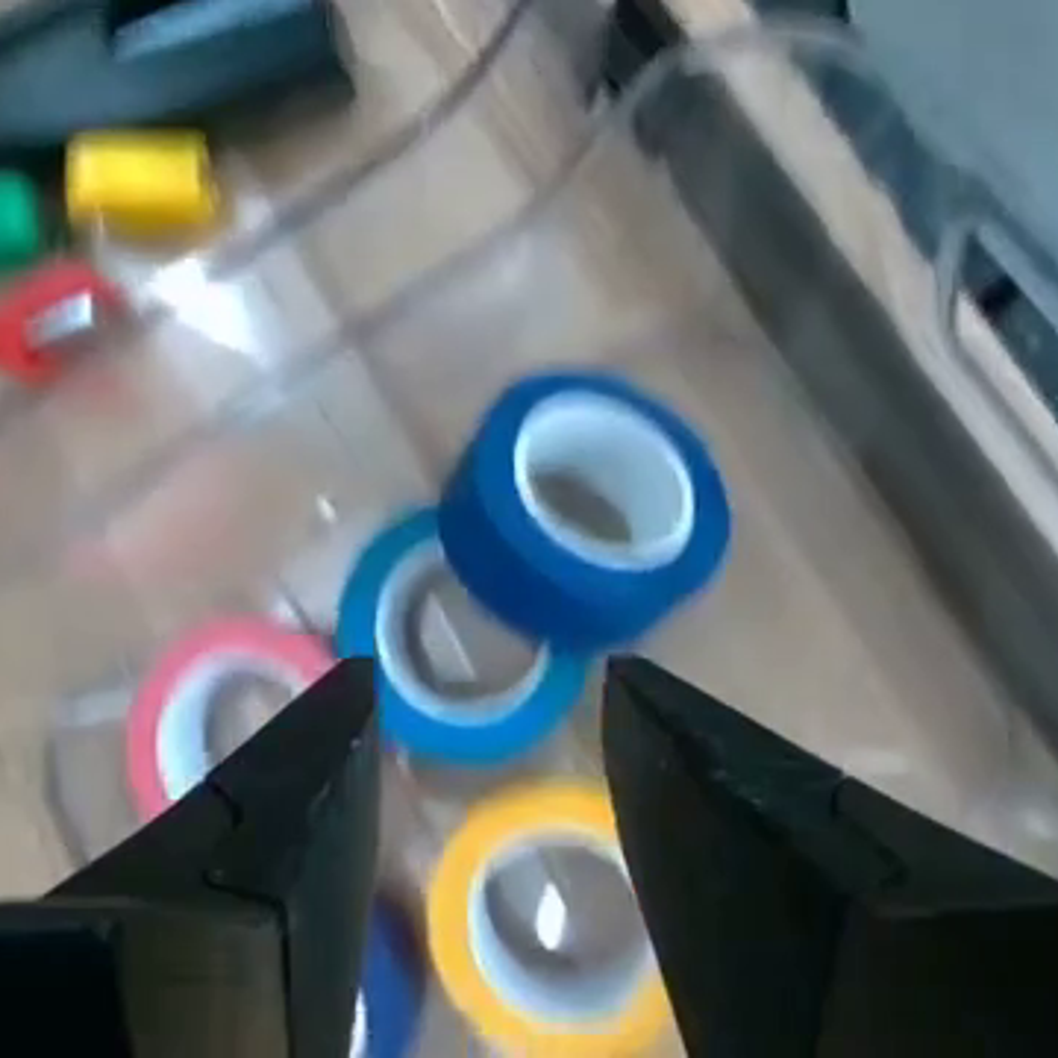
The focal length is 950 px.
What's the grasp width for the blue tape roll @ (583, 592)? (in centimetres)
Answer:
About 5.8 cm, judging by the image.
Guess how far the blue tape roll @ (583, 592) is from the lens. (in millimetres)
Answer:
That's 195 mm.
